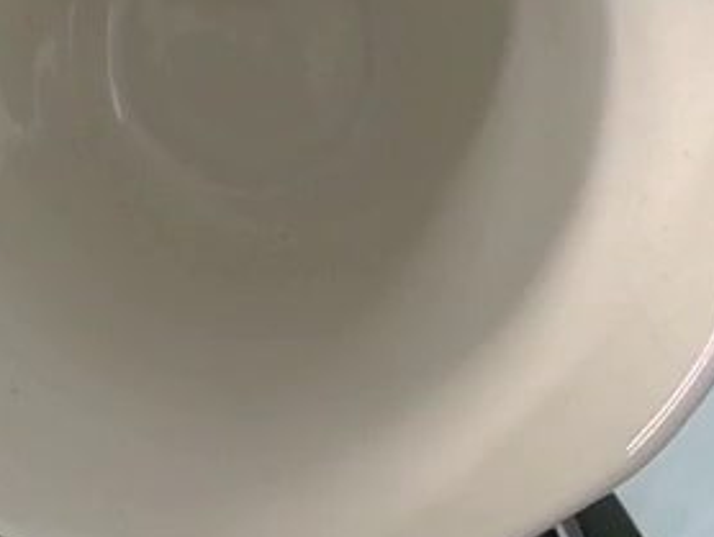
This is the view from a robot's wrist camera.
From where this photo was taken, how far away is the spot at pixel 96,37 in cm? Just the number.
11.4
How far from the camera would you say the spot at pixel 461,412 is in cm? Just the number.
10.5
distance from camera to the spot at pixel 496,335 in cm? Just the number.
10.8
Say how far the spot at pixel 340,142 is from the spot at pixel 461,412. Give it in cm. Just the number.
3.7
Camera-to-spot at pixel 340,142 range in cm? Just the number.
12.4
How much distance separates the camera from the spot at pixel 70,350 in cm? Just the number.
10.5
